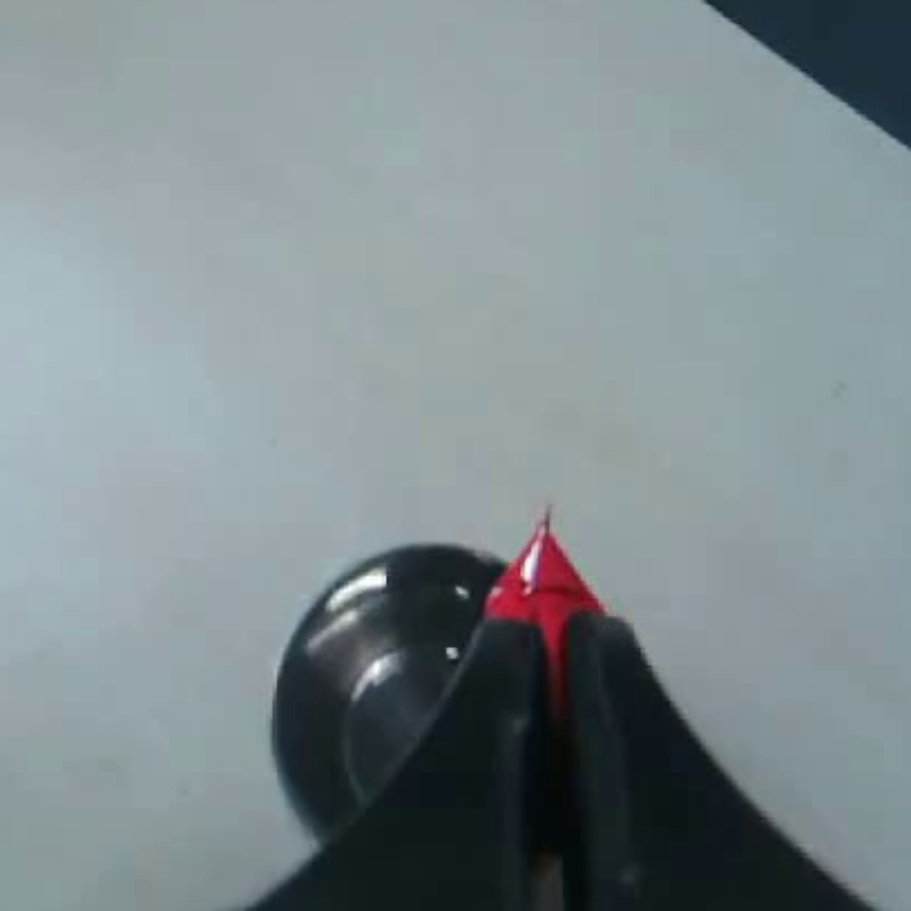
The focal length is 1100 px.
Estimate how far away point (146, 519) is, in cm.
31.8
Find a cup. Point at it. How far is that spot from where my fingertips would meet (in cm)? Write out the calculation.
Where the fingertips would meet: pixel (554, 696), depth ~ 12.0 cm
Cup: pixel (367, 673), depth ~ 23.0 cm
Ahead = object depth - fingertip depth = 23.0 - 12.0 = 11.0 cm
Right of the fingertips ~ -4.0 cm
Down from the fingertips ~ 2.4 cm
Distance = sqrt(ahead**2 + right**2 + down**2) = sqrt(11.0**2 + (-4.0)**2 + 2.4**2) = 11.9 cm
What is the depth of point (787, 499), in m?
0.340
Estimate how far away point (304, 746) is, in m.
0.225
